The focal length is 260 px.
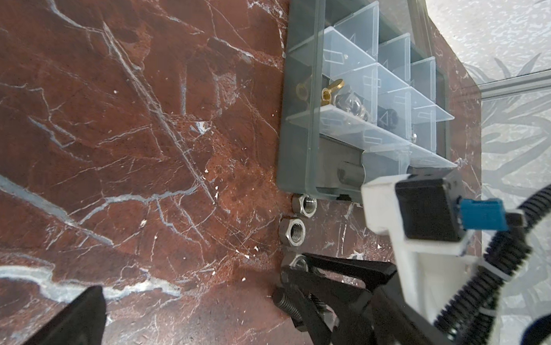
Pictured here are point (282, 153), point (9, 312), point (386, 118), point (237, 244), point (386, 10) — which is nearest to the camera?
point (9, 312)

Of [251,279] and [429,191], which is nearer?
[429,191]

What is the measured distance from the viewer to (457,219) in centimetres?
15.1

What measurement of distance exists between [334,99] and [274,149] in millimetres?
95

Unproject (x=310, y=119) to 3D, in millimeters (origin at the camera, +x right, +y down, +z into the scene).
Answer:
(27, -41, 222)

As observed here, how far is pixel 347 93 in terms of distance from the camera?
0.938ft

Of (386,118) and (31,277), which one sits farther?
(386,118)

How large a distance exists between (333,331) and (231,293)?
0.080 meters

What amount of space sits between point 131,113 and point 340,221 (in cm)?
24.8

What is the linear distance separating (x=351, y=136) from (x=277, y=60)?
0.109m

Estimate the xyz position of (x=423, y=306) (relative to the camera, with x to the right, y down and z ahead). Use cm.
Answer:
(8.3, 7.1, 16.9)

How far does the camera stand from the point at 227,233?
0.716 feet

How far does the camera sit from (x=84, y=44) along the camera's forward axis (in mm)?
147

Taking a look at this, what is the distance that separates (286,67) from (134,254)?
0.664ft

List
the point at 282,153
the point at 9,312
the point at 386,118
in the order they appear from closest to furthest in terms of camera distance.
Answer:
the point at 9,312 < the point at 282,153 < the point at 386,118

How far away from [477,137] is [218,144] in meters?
0.733

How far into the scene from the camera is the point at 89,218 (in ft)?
0.494

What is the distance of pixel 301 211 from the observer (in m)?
0.263

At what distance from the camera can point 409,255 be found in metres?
0.162

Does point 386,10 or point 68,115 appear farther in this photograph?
point 386,10

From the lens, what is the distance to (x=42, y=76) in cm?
13.3

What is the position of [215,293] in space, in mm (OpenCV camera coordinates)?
(-48, 88, 210)

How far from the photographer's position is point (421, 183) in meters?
0.152
